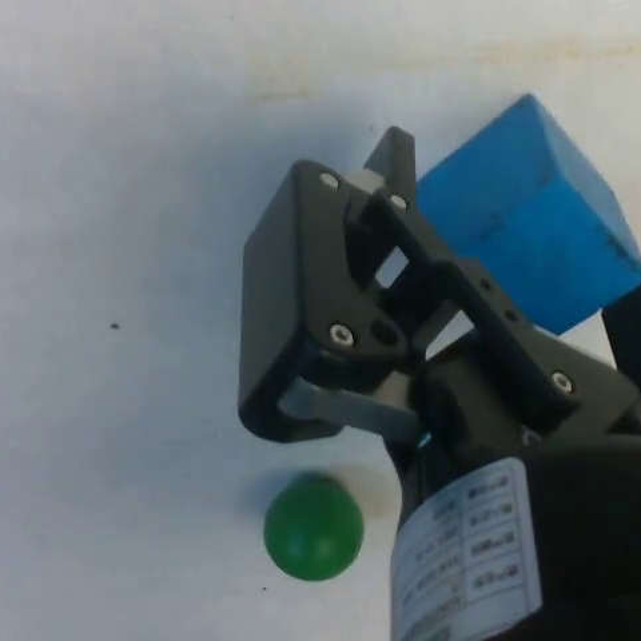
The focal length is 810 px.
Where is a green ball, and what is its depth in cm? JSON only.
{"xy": [313, 524], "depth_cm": 34.0}
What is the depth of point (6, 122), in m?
0.247
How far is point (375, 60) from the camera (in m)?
0.243
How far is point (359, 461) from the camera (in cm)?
36.3
